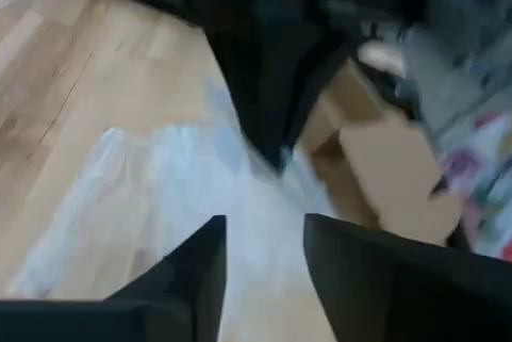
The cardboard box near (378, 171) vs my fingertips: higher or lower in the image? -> higher
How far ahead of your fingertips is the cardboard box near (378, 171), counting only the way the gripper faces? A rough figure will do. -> 26cm
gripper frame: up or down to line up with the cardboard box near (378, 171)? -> down
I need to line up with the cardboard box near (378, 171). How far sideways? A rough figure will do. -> right 15cm
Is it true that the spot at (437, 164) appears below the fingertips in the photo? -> no
